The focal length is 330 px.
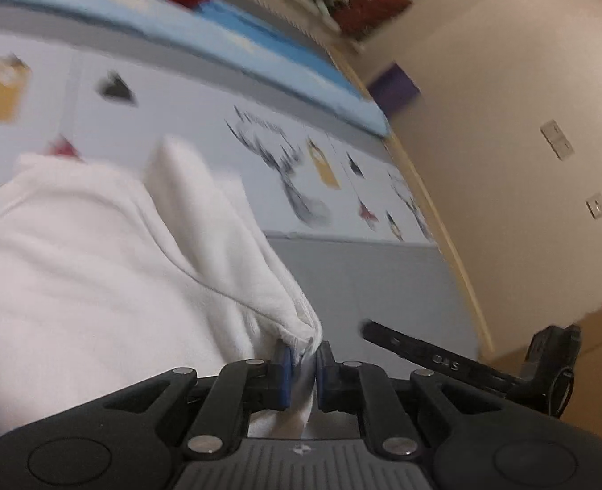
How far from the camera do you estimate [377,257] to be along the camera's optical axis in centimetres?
66.0

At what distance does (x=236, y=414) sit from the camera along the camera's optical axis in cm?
6.9

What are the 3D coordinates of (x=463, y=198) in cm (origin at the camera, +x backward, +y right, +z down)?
(-135.5, 72.9, -21.7)

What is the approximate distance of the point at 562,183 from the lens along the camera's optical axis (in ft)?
3.497

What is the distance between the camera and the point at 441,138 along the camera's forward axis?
1410 millimetres

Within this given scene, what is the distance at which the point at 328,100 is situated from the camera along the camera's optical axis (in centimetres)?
89.7

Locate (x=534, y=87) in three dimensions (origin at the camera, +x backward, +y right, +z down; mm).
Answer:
(-1111, 1058, -744)

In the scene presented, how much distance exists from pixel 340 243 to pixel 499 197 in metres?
1.068

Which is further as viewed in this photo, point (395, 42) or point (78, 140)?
point (395, 42)

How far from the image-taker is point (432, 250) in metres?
0.999

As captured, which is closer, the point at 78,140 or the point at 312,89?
the point at 78,140

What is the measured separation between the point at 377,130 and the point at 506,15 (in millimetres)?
1072

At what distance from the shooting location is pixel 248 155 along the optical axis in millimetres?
502

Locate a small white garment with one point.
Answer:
[104, 259]

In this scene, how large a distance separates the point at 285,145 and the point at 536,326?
4.131 ft

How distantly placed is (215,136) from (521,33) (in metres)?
1.632

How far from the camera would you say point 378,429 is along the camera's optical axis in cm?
6.2

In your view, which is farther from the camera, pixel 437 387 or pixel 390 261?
pixel 390 261
